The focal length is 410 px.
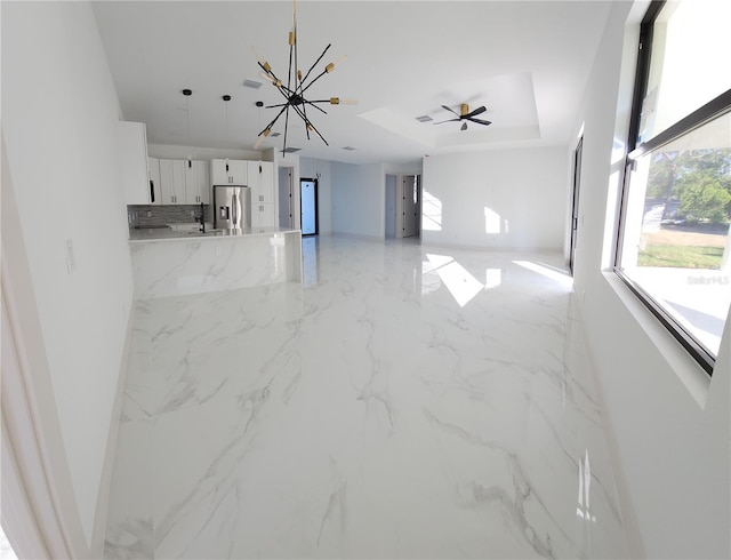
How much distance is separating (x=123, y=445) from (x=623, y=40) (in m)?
3.92

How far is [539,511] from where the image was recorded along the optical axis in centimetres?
169

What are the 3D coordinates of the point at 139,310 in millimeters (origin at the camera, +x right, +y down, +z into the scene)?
(-2612, 350, 4719)

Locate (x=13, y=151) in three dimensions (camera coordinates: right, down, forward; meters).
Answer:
(-0.99, -0.36, 1.14)

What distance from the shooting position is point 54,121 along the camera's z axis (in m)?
1.71

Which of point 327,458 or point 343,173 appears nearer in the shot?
point 327,458

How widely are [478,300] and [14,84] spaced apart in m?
4.86

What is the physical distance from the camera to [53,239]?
1.49 metres

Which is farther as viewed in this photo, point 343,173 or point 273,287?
point 343,173

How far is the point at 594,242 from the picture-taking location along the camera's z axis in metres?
3.61

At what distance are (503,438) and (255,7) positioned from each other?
3.59 m

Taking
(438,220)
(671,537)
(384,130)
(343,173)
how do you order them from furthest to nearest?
(343,173) > (438,220) > (384,130) > (671,537)

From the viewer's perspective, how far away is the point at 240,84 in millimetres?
5055

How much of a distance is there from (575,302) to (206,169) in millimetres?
8037

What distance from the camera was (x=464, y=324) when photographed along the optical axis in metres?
4.26

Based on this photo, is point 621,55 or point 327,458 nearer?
point 327,458

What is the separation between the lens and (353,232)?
14.3 meters

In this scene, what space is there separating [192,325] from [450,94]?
5030mm

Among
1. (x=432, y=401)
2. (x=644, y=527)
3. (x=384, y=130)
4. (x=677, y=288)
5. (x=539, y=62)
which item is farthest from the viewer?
(x=384, y=130)

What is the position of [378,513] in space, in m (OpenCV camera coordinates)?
(0.05, 0.98, 1.70)

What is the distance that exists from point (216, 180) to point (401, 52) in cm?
629

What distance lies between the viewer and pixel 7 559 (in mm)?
1370

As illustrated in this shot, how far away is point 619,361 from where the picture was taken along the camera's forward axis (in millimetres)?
2199
